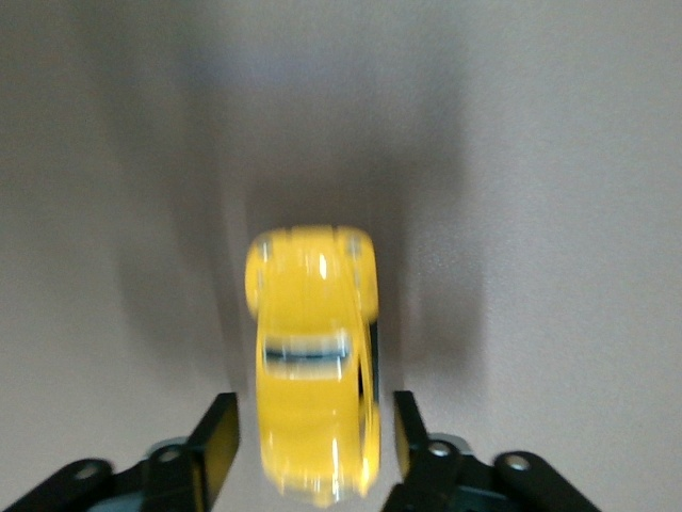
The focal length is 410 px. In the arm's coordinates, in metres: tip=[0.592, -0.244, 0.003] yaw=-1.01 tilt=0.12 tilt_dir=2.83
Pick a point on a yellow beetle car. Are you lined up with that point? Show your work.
Yellow beetle car: pixel (311, 274)
Spot straight below the gripper: (316, 407)
Error right in the image ≈ 0.002 m
Error up in the image ≈ 0.060 m
Image right, in the arm's axes = (cos(yaw), sin(yaw)) = (cos(-1.01), sin(-1.01)) = (0.532, -0.847)
Image up, in the arm's axes = (-sin(yaw), cos(yaw)) = (0.847, 0.532)
Move = error right * image right + error up * image up = 0.002 * (0.532, -0.847) + 0.060 * (0.847, 0.532) = (0.052, 0.030) m
New position = tip + move = (0.592, -0.244) + (0.052, 0.030) = (0.644, -0.214) m
Distance to move = sqrt(0.052^2 + 0.030^2) = 0.060 m
Lined up (within 0.02 m)? 0.060 >= 0.02, so no
